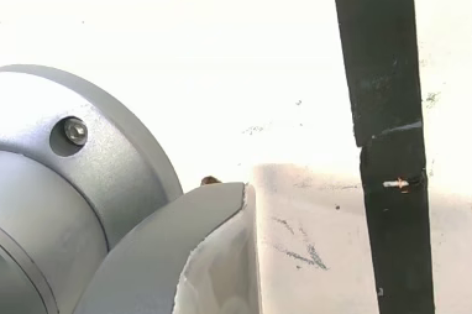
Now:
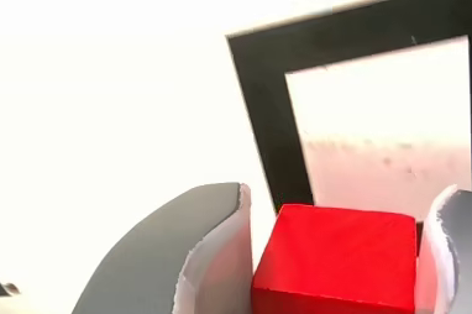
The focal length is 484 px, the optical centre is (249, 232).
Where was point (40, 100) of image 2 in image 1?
out of view
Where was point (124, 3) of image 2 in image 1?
out of view
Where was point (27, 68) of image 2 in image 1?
out of view
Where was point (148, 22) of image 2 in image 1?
out of view
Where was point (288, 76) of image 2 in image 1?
out of view
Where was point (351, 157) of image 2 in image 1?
out of view
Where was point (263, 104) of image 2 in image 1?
out of view
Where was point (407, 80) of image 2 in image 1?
out of view
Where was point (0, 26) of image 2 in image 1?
out of view
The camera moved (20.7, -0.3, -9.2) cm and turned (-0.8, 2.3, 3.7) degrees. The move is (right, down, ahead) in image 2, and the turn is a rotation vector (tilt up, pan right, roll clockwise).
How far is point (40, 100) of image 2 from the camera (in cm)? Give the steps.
Match in image 1: out of view, so can't triangulate
Depth by eye ≈ 20.1 cm
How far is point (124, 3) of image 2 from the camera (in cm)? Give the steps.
Match in image 1: out of view, so can't triangulate
Depth by eye ≈ 17.1 cm
